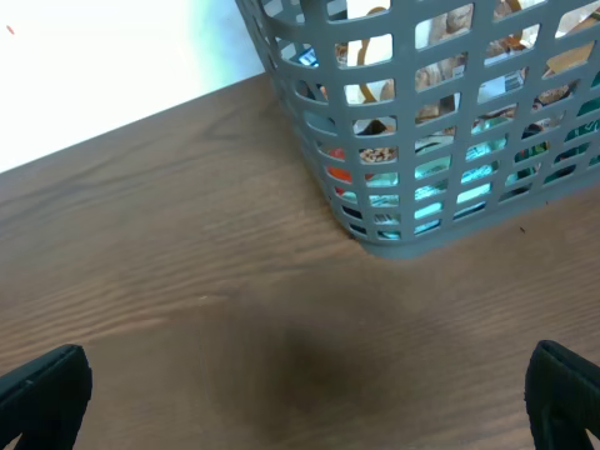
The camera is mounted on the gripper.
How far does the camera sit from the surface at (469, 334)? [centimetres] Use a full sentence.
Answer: The surface at (469, 334) has a depth from the camera of 30.5cm.
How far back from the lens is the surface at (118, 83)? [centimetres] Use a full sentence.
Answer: The surface at (118, 83) appears at a camera distance of 55.4cm.
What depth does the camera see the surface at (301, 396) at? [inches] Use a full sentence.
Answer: The camera is separated from the surface at (301, 396) by 11.9in.
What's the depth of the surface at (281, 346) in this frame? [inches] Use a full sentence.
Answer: The range from the camera to the surface at (281, 346) is 12.9in.
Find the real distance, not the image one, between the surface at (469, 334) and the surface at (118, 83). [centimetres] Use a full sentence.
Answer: The real-world distance between the surface at (469, 334) and the surface at (118, 83) is approximately 53.3cm.
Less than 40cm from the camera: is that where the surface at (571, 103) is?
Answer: Yes.
